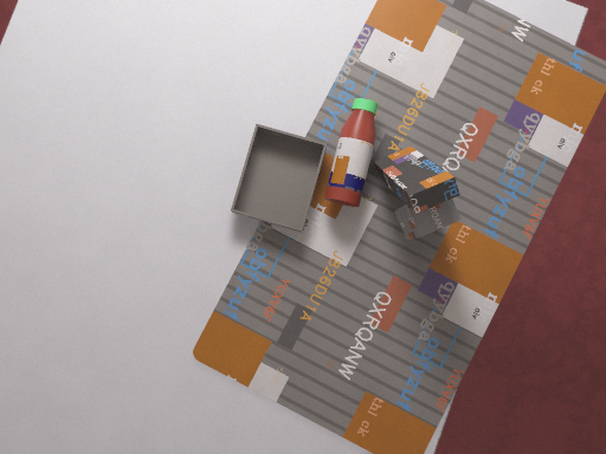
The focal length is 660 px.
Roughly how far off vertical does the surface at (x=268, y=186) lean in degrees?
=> approx. 90 degrees
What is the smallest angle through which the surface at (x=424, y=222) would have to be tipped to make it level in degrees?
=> approx. 1 degree
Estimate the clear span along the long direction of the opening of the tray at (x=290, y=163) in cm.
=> approx. 11 cm
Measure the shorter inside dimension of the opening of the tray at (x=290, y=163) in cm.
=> approx. 8 cm
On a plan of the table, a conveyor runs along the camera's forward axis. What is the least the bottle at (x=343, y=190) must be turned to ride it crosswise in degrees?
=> approx. 76 degrees
